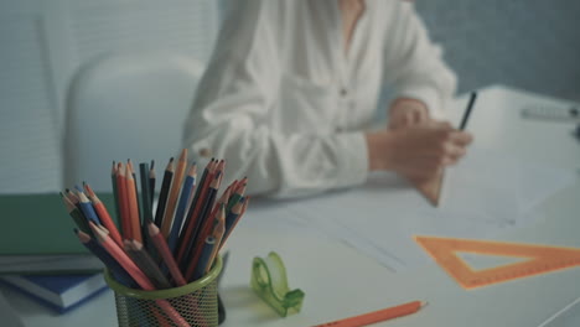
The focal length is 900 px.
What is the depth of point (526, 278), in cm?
94.7
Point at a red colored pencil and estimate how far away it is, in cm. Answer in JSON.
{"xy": [104, 216], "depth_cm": 73.8}
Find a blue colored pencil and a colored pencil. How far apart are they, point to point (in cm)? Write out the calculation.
Blue colored pencil: at (182, 207), depth: about 76.4 cm
Colored pencil: at (192, 213), depth: about 77.0 cm
Gap in the image plane: about 1.0 cm
Depth gap = 77.0 - 76.4 = 0.6 cm
Total distance = sqrt(gap in the image plane^2 + depth gap^2) = sqrt(1.0^2 + 0.6^2) = 1.2 cm
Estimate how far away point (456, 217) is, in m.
1.082
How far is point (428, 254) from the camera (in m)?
0.989
